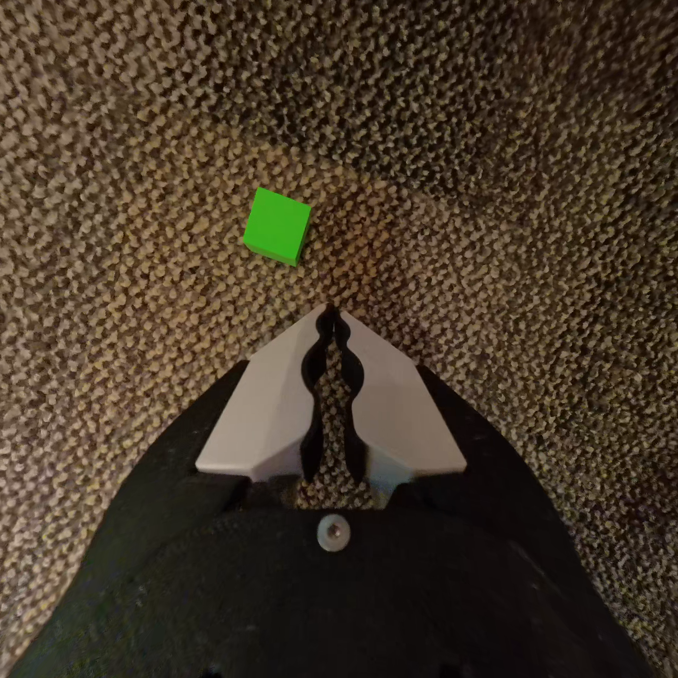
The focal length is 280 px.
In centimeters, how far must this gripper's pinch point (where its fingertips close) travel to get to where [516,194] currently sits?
12.3

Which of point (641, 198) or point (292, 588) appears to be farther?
point (641, 198)

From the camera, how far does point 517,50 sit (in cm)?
15.5

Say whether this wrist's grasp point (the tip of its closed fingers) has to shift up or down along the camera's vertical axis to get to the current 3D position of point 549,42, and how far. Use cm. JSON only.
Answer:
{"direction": "up", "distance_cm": 14.8}

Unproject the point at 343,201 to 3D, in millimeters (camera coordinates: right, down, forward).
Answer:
(3, -76, 156)

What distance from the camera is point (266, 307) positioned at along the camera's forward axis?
0.158 meters

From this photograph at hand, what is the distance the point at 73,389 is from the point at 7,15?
17.9cm

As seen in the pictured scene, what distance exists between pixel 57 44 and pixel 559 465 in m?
0.357

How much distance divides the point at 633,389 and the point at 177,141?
0.302m

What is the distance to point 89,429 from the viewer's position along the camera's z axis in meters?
0.155

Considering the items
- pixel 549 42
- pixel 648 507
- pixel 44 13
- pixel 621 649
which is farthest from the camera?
pixel 648 507

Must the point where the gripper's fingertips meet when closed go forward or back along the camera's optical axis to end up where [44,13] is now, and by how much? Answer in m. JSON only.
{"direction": "back", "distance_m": 0.019}

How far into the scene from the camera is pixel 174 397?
0.157 meters

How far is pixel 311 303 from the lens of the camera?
16.0cm

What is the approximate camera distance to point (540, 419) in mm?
179

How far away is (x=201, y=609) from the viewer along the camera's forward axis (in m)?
0.042

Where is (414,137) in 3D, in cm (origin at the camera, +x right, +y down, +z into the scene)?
(4.1, -11.0, 15.5)

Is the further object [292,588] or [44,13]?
[44,13]

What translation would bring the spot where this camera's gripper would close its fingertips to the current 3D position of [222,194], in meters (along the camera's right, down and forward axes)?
(-0.061, -0.062, -0.003)

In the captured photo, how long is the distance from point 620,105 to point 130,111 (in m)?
0.266

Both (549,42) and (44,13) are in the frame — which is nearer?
(44,13)

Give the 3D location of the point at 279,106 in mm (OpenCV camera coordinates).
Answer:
(-31, -121, 147)

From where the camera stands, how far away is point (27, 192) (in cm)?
14.1

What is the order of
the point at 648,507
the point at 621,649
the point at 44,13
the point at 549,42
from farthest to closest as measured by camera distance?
the point at 648,507, the point at 549,42, the point at 44,13, the point at 621,649

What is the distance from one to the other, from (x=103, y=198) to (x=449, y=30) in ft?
0.657

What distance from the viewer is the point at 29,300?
0.478 ft

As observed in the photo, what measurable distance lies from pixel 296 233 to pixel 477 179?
11.0 cm
